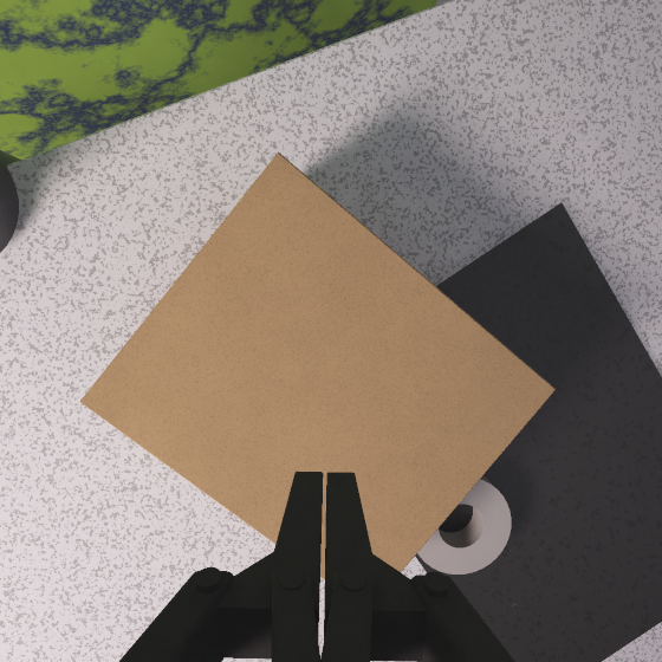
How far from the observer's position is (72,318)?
11.32 inches

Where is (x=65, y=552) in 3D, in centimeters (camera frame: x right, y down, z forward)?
(-18.8, 15.7, 30.2)

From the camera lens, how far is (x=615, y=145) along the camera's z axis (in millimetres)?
299

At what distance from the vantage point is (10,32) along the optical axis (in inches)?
15.62

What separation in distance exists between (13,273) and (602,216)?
405 millimetres

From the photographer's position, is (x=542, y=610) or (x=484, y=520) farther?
(x=542, y=610)

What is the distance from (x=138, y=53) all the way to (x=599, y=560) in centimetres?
67.2

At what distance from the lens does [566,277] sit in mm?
303

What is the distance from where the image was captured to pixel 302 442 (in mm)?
234

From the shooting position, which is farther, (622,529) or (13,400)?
(622,529)

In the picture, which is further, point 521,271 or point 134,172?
point 521,271

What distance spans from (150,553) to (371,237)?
0.270m

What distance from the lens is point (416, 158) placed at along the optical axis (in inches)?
11.47

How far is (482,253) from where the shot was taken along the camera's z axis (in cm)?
30.0

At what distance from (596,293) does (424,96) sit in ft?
0.602

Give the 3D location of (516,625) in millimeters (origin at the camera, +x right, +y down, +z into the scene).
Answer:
(142, 226, 327)

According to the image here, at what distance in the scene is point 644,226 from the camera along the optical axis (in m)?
0.306
